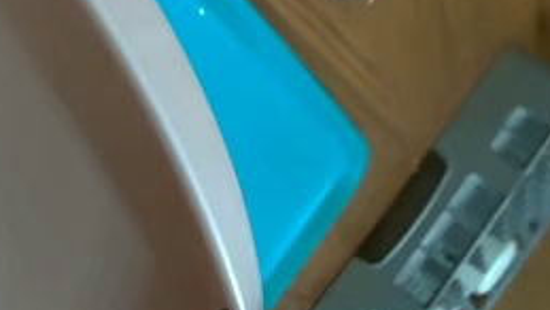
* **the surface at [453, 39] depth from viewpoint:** 63.1 cm
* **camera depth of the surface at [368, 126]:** 59.2 cm
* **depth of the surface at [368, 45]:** 51.2 cm
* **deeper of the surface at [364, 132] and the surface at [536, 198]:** the surface at [536, 198]
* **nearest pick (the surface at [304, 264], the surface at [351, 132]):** the surface at [351, 132]
